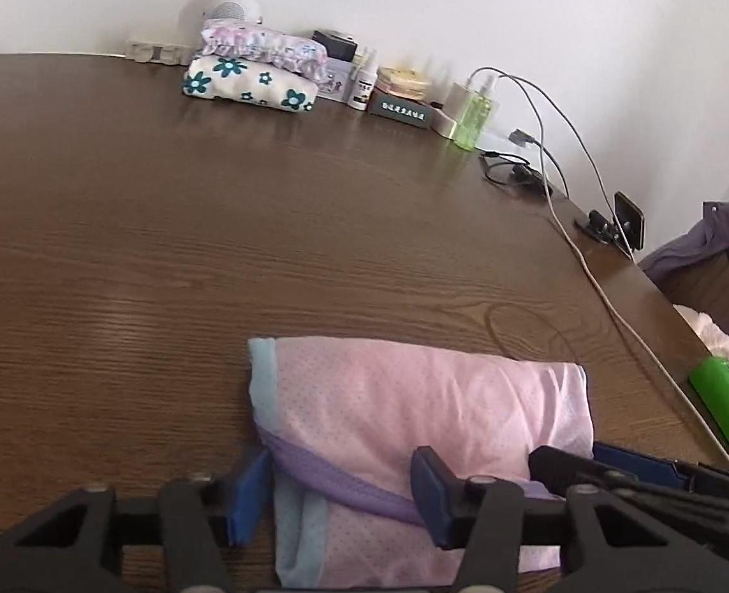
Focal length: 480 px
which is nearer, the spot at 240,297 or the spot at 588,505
spot at 588,505
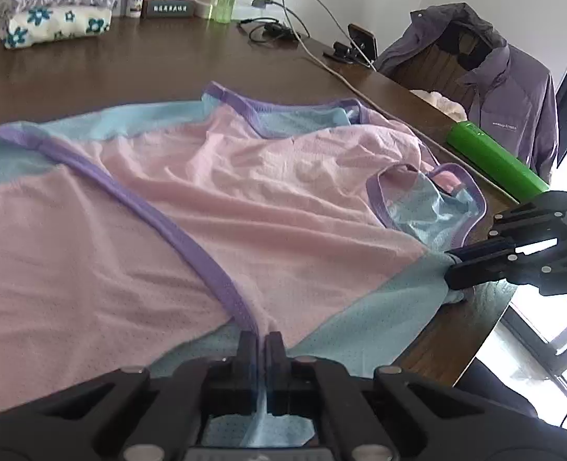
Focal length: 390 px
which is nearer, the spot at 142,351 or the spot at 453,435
spot at 453,435
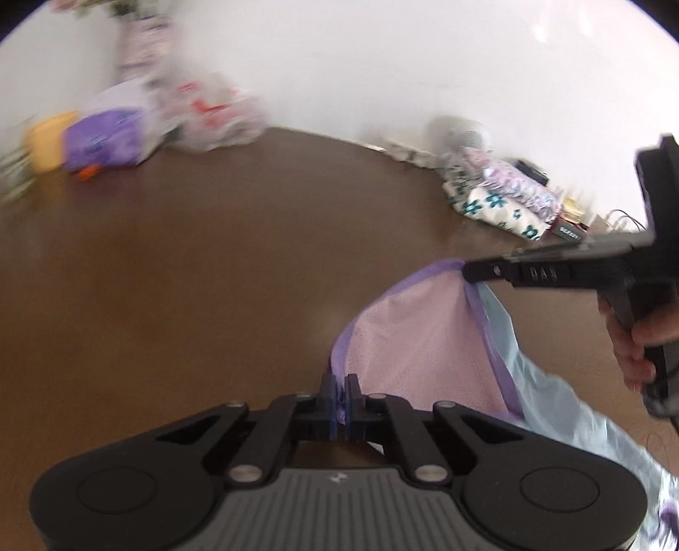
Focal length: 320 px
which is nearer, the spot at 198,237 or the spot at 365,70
spot at 198,237
